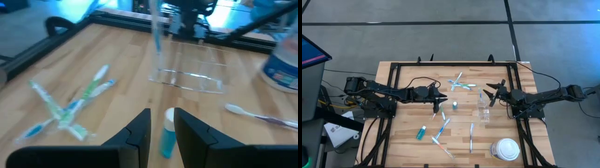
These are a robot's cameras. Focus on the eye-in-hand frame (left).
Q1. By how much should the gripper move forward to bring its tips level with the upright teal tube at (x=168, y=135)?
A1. The upright teal tube at (x=168, y=135): 6.5 centimeters.

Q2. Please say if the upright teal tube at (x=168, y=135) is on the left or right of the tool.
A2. Pretty sure it's right.

